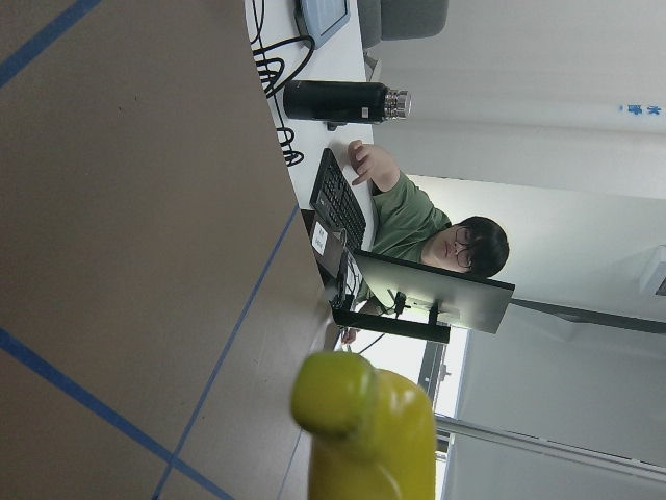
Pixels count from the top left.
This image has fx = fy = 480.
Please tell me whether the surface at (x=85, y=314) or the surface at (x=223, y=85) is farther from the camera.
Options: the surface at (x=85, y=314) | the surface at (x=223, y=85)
the surface at (x=223, y=85)
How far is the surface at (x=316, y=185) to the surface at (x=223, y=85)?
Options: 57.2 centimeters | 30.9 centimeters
57.2 centimeters
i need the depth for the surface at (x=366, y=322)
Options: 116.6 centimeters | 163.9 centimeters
116.6 centimeters
